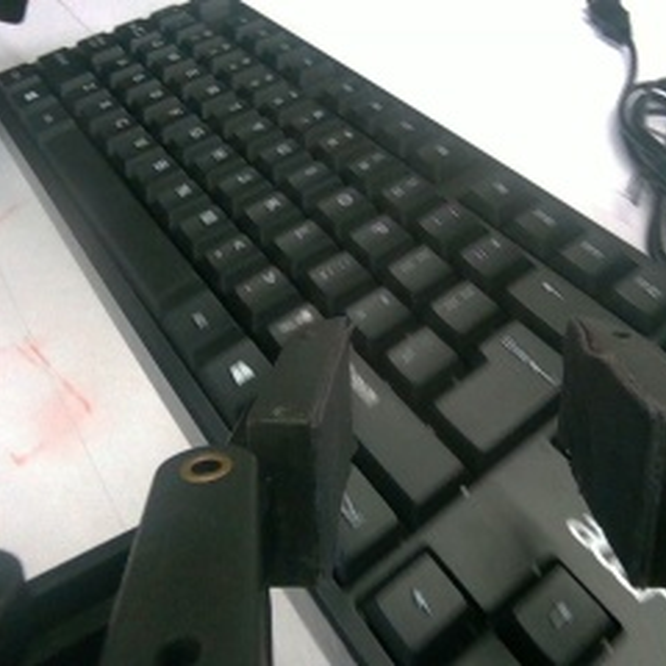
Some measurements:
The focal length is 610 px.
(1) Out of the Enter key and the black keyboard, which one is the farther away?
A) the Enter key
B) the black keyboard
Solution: B)
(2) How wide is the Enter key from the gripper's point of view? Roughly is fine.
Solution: 0.02 m
